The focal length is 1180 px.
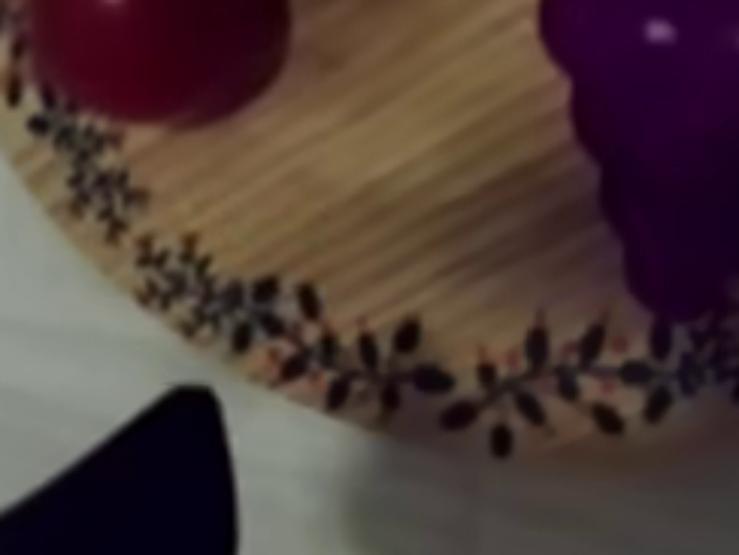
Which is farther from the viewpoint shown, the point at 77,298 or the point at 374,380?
the point at 77,298

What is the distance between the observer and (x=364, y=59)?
0.247 m

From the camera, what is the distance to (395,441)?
272 mm

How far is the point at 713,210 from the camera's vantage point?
18.2cm

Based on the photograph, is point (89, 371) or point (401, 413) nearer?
point (401, 413)

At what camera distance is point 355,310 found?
25.6 cm

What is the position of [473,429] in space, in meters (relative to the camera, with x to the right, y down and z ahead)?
(0.022, 0.032, 0.248)

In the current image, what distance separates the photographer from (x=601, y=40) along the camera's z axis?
0.178m

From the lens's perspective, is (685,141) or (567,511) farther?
(567,511)

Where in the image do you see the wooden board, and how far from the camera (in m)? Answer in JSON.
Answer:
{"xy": [322, 262], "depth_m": 0.257}

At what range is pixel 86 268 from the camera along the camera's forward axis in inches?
11.82

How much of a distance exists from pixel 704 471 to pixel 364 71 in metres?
0.112

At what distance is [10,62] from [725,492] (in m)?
0.198

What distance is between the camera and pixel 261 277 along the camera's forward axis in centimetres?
26.4

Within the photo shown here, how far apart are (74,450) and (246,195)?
10.4 centimetres

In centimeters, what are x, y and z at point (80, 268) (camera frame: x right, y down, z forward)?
(-7.6, -0.2, 30.1)

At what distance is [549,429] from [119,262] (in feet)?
0.364

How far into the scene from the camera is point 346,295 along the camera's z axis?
0.839ft
